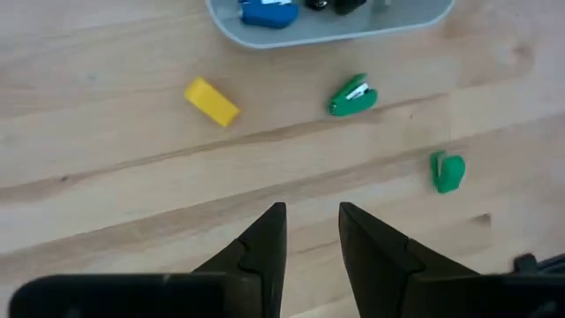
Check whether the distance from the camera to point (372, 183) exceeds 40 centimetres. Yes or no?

No

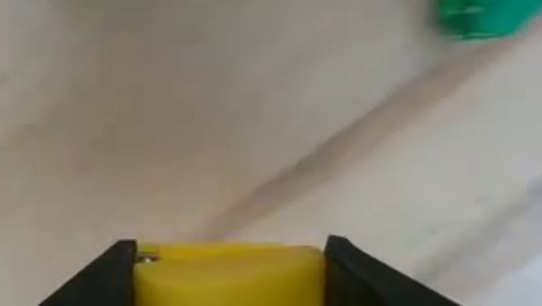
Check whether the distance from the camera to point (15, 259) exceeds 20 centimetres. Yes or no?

No

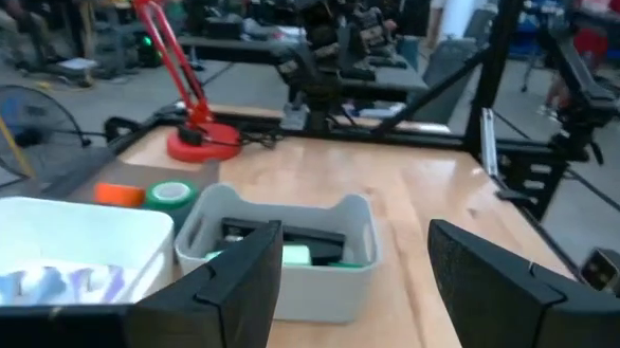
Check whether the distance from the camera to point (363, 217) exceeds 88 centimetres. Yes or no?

No

